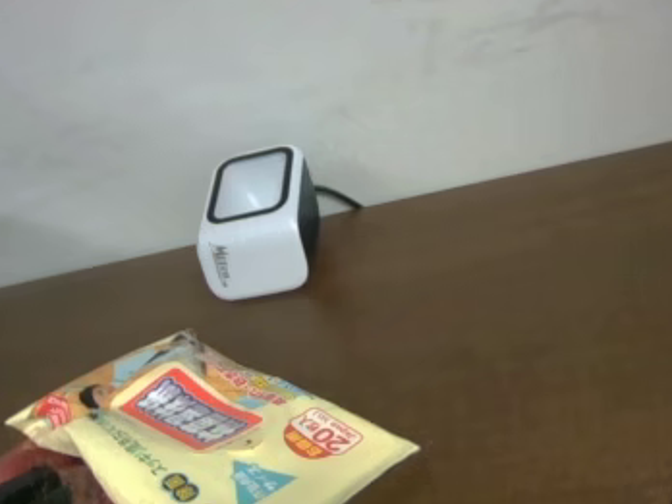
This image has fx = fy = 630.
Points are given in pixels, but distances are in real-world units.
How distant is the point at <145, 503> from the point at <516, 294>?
0.269 m.
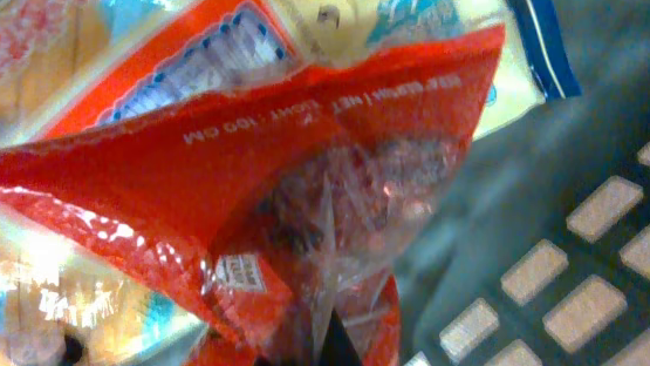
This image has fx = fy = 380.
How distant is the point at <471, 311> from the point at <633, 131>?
0.096 m.
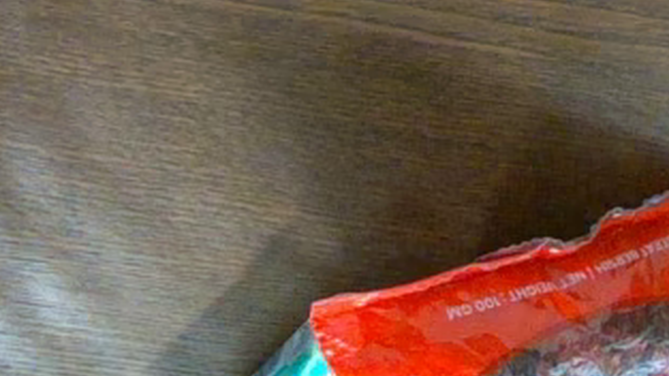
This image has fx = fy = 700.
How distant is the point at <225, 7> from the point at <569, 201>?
0.103 m.
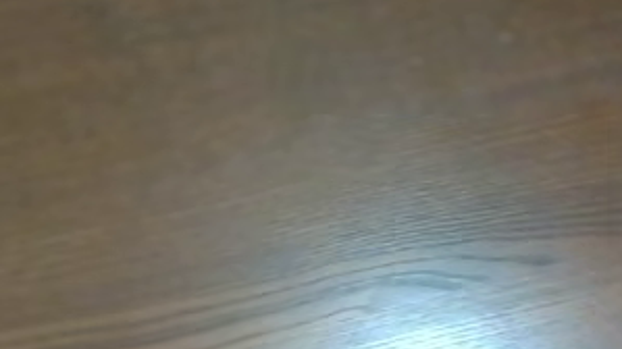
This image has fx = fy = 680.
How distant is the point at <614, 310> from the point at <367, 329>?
0.135 m.
